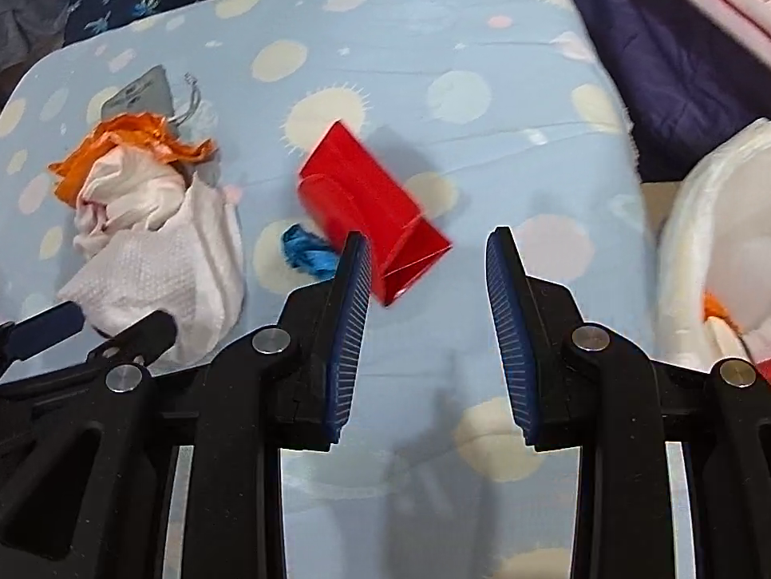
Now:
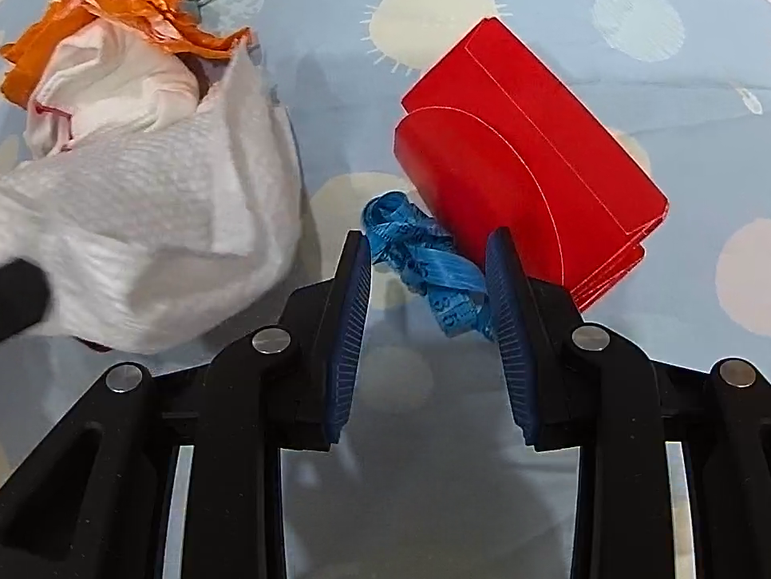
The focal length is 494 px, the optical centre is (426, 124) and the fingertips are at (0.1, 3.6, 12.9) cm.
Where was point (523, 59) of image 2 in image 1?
[353, 144]
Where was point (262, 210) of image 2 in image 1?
[222, 274]
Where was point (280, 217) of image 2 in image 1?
[232, 279]
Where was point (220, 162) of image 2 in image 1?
[198, 238]
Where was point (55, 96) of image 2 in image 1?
[94, 194]
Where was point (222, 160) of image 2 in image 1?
[199, 237]
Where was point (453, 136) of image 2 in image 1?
[322, 192]
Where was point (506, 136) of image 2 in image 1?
[351, 193]
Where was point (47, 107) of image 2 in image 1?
[89, 201]
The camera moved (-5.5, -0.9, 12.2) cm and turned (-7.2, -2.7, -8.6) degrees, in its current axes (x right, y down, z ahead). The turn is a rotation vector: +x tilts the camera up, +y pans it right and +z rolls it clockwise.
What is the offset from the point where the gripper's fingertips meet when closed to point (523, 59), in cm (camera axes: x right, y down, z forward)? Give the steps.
Same point in image 1: (353, 144)
Lens distortion: small
Corrected for the turn = (353, 144) rotated by (7.2, 2.7, 8.6) degrees = (379, 73)
Parallax in x = 379 − 523 = -144 px
Pixels from centre = 379 − 426 = -47 px
Depth = (focal length × move right − pixels from centre × move ahead) ÷ parallax = (494 × (-5.5) − (-47) × 12.2) ÷ (-144) = (-2717 − (-573.4)) ÷ (-144) = -2143.6 ÷ (-144) = 14.9 cm
Right of the camera = (x − centre x) × depth ÷ focal length = (523 − 426) × 14.9 ÷ 494 = 2.9 cm
Down from the camera = (y − centre y) × depth ÷ focal length = (59 − 124) × 14.9 ÷ 494 = -2.0 cm
Offset = (right, down, depth) − fingertips = (2.9, -2.0, 14.9) − (0.1, 3.6, 12.9) = (2.8, -5.6, 2.0) cm
If I closed now, would that point be between the fingertips? no
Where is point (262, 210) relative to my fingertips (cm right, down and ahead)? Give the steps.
Same point in image 1: (222, 274)
Lens distortion: too large to triangulate
Estimated depth ≈ 14.6 cm
Right of the camera ≈ -5.1 cm
Down from the camera ≈ 2.7 cm
Offset = (right, down, depth) − fingertips = (-5.1, 2.7, 14.6) − (0.1, 3.6, 12.9) = (-5.2, -0.9, 1.7) cm
If I closed now, would that point be between the fingertips? no
